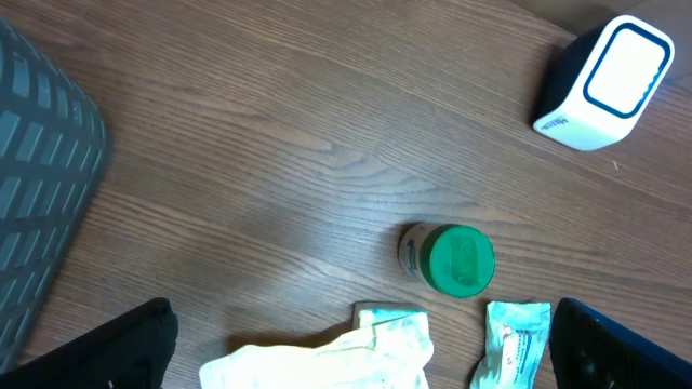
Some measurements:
Prompt: In this picture, how far from the camera is pixel (524, 97) (cm)? Roughly is fine.
Response: 43 cm

Prompt: How far are pixel (590, 357) and pixel (35, 271) from each other (cm)? Roughly is fine.
Response: 34 cm

Prompt: Need to know the nearer one: pixel (279, 371) or pixel (35, 271).
Response: pixel (35, 271)

Prompt: I'd like the distance from the camera to pixel (430, 36). (in cm) Roughly is fine.
Response: 41 cm

Prompt: How much farther than pixel (590, 357) is pixel (449, 95) from the camera (cm)? Roughly is fine.
Response: 34 cm

Prompt: camera to pixel (34, 29) distance pls
(in cm) Roughly is fine.
Response: 33 cm

Prompt: I want to know how far pixel (430, 36) is from pixel (279, 371). (in cm) Roughly is fine.
Response: 40 cm

